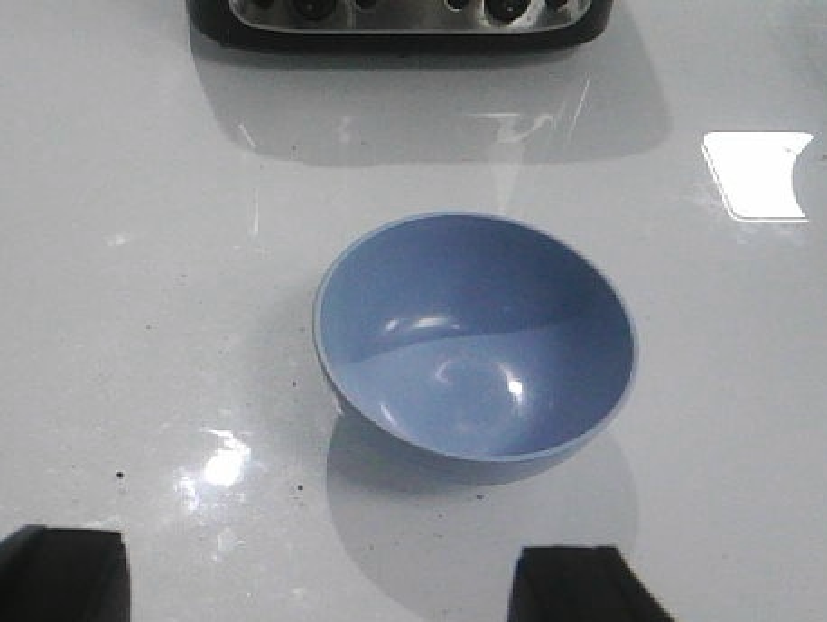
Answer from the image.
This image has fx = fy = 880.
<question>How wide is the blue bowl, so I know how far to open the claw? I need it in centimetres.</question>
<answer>Roughly 13.2 centimeters.</answer>
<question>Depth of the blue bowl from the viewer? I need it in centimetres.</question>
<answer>Somewhere near 43.2 centimeters.</answer>
